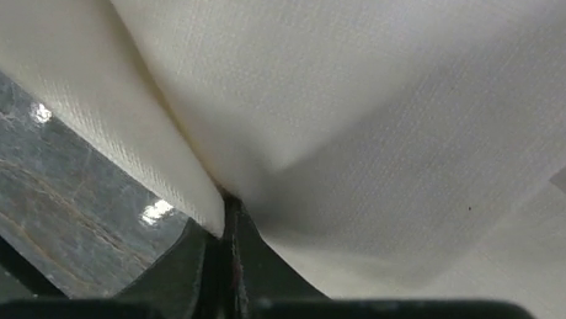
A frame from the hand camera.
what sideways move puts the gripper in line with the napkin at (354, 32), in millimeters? right 28 mm
